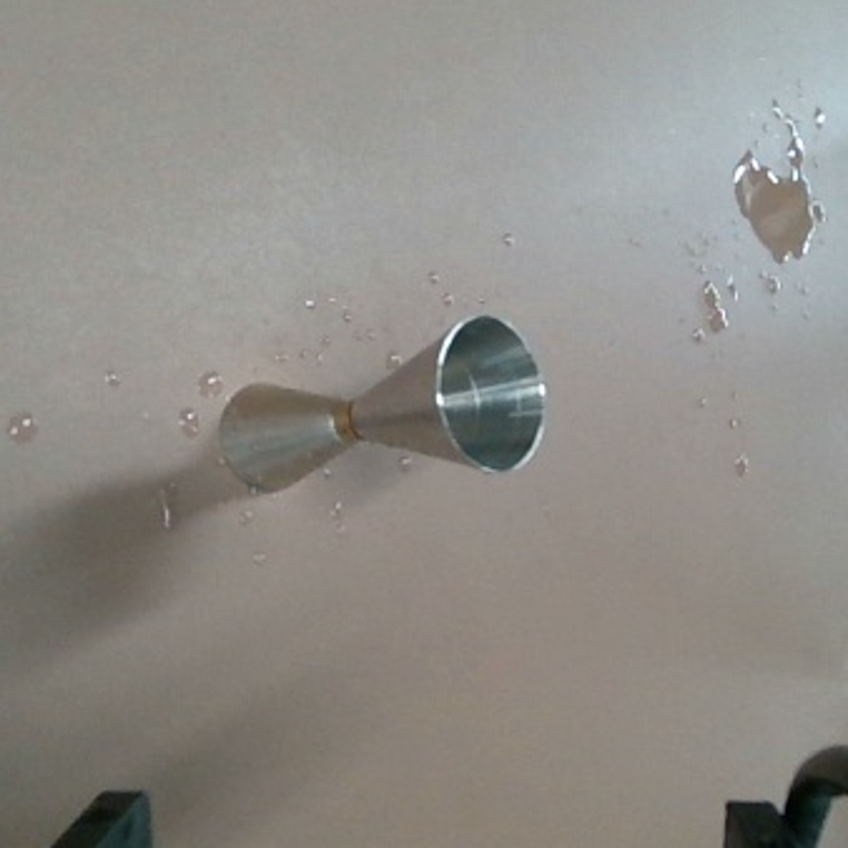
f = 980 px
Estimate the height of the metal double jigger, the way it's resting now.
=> It's 0.116 m tall.
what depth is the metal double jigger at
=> About 0.312 m.
